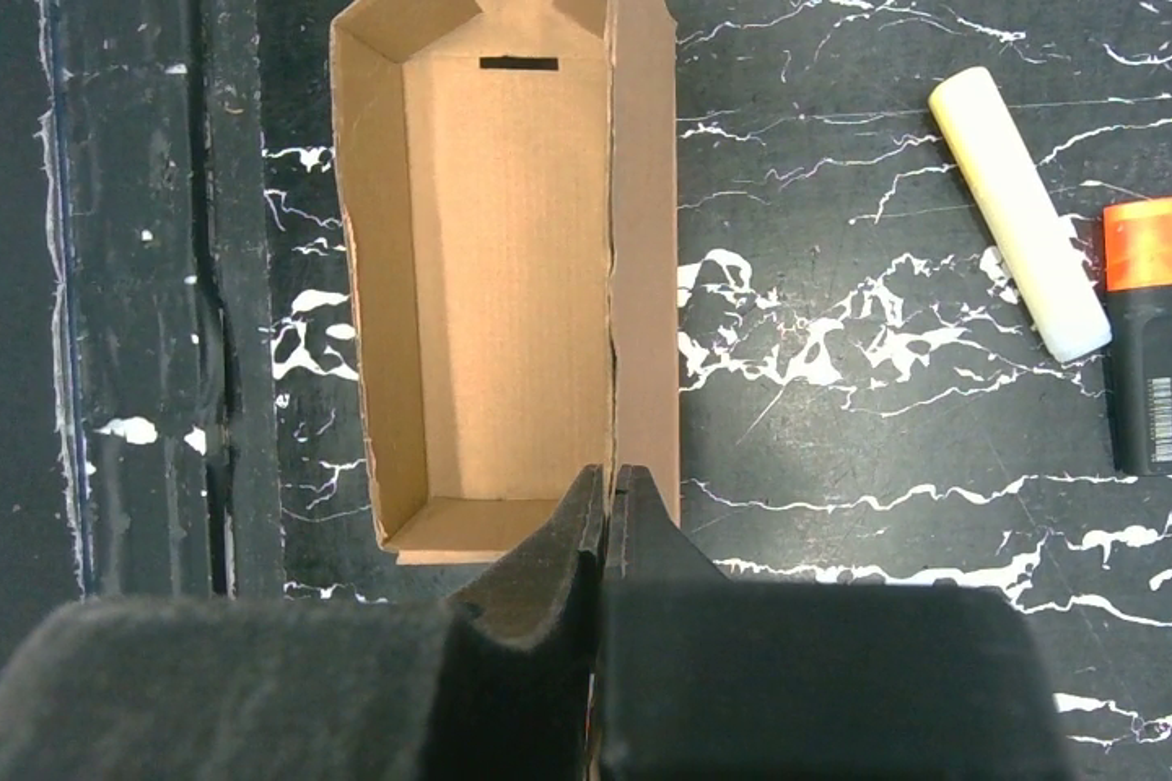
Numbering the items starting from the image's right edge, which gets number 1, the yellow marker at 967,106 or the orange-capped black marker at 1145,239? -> The orange-capped black marker
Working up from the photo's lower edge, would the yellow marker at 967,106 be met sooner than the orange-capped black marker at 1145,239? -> No
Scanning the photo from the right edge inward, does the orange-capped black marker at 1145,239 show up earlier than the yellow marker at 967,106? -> Yes
